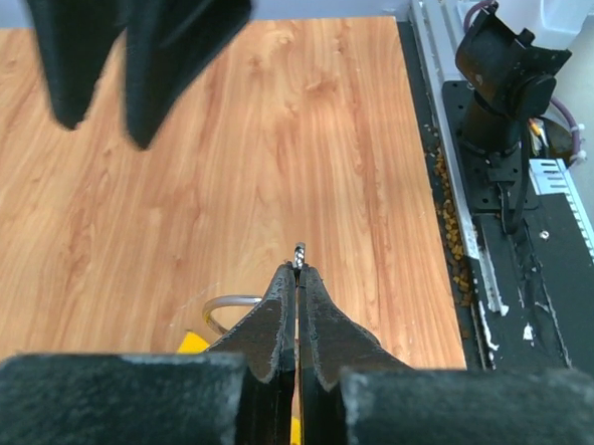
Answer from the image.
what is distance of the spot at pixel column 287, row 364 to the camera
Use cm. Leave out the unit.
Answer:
7.4
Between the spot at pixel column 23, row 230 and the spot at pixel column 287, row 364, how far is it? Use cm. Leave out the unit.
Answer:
47.9
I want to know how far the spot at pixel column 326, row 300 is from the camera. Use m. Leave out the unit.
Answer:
0.111
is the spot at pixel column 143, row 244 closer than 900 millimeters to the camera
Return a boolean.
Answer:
True
